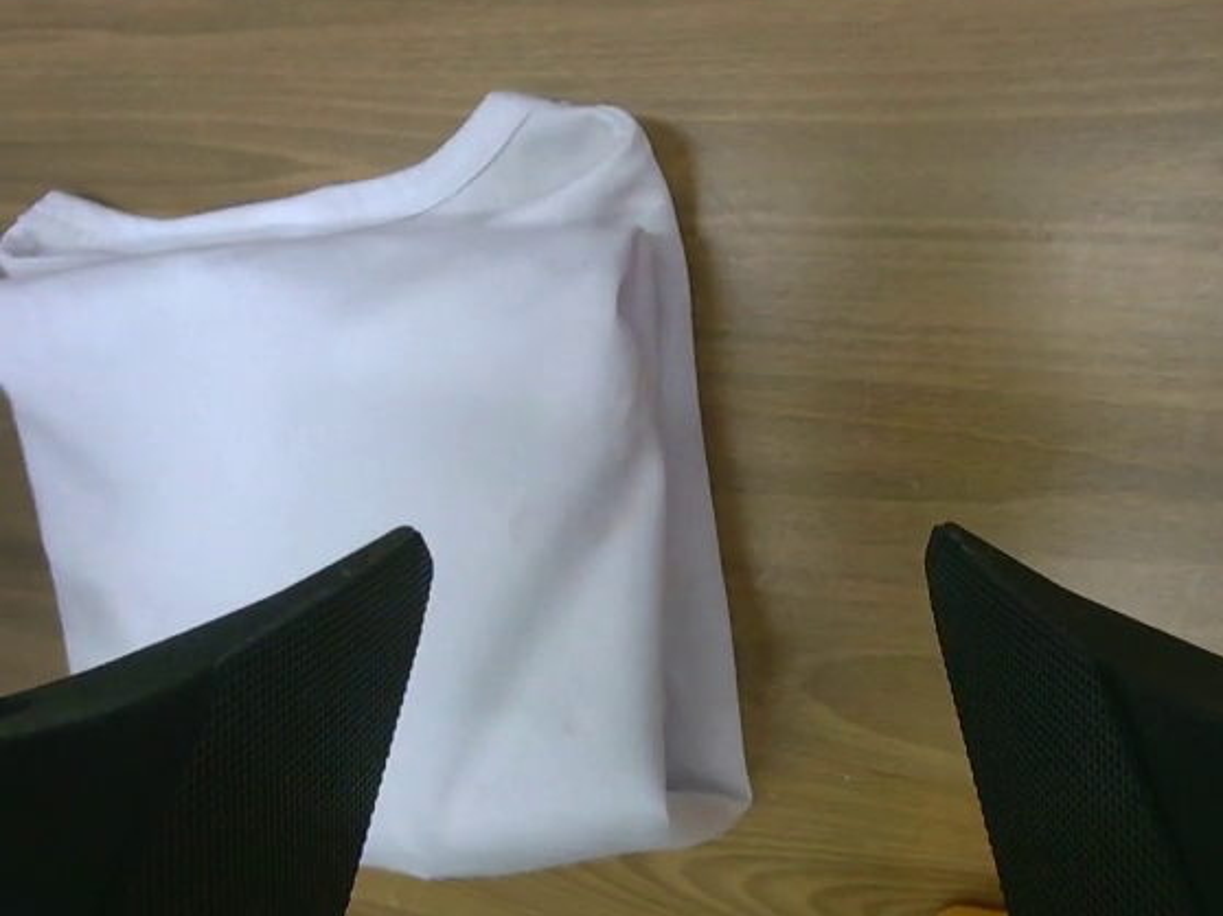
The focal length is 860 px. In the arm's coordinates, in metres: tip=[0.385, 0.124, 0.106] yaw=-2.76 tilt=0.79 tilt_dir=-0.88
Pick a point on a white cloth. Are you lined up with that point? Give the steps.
White cloth: at (441, 347)
Spot straight below the gripper: (780, 460)
Error right in the image ≈ -0.078 m
Error up in the image ≈ 0.032 m
Image right, in the arm's axes = (cos(yaw), sin(yaw)) = (cos(-2.76), sin(-2.76)) = (-0.928, -0.372)
Image up, in the arm's axes = (-sin(yaw), cos(yaw)) = (0.372, -0.928)
Move = error right × image right + error up × image up = -0.078 × (-0.928, -0.372) + 0.032 × (0.372, -0.928) = (0.084, -0.001) m
Goal = tip + move = (0.385, 0.124) + (0.084, -0.001) = (0.469, 0.123) m
Distance to move = √(0.084² + (-0.001)²) = 0.084 m
Lined up (within 0.02 m)? 0.084 ≥ 0.02, so no
